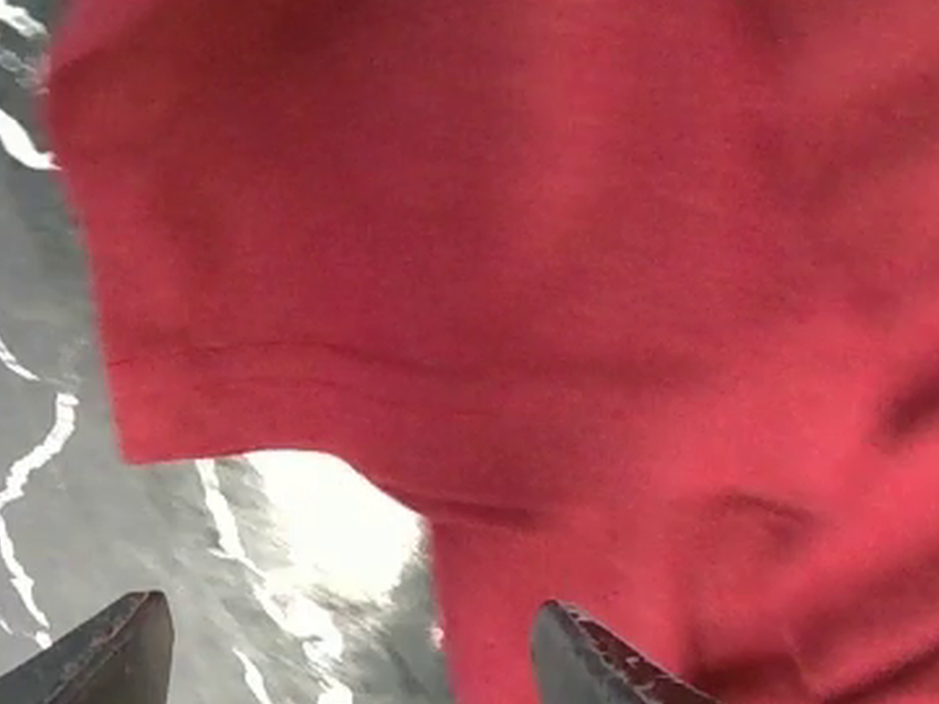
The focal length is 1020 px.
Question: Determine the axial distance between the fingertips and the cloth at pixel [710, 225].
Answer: about 0.069 metres

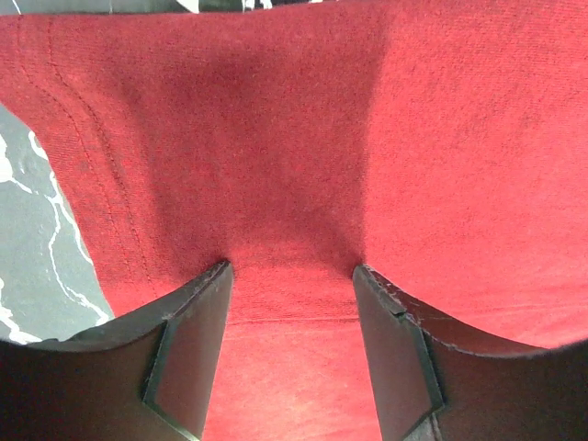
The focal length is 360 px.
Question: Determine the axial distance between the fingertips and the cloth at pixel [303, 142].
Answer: about 0.018 metres

